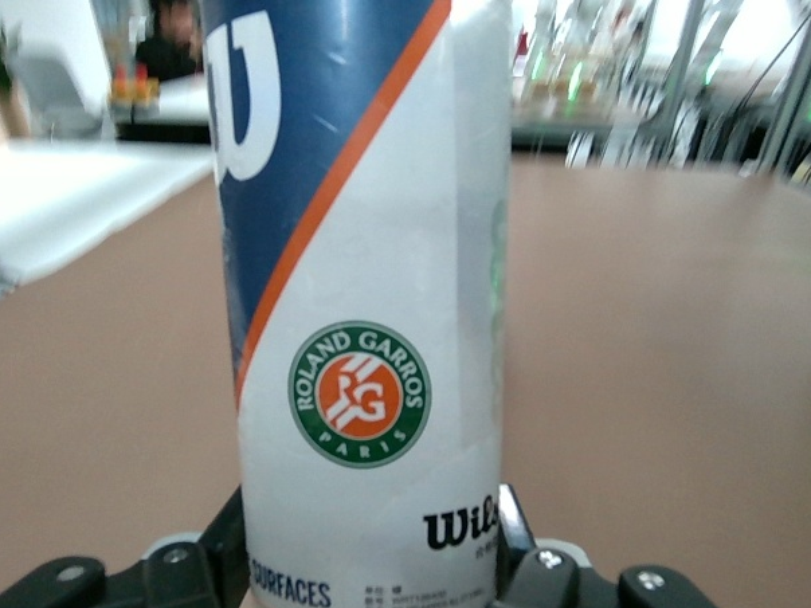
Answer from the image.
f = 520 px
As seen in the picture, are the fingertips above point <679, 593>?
Yes
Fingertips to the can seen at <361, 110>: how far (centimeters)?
Approximately 12.4 centimeters
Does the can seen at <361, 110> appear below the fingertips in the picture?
No
